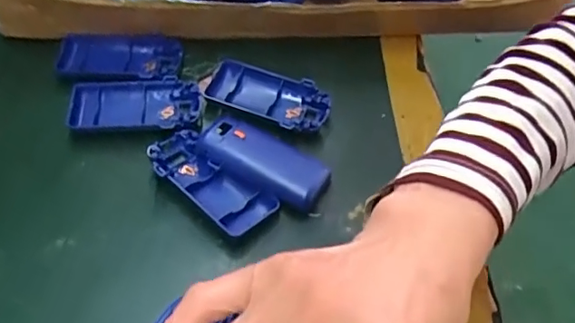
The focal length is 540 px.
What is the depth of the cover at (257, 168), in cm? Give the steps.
Endpoints: (205, 129), (321, 194)
Real size ≈ 9.3 cm
Size in pixels = √((321 - 205)² + (194 - 129)²) = 133 px
Depth = focal length · real size / size in pixels = 540 · 9.3 / 133 = 37.8 cm
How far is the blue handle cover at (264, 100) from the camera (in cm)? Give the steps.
Endpoints: (201, 80), (326, 122)
Real size ≈ 10.1 cm
Size in pixels = √((326 - 201)² + (122 - 80)²) = 132 px
Depth = focal length · real size / size in pixels = 540 · 10.1 / 132 = 41.3 cm
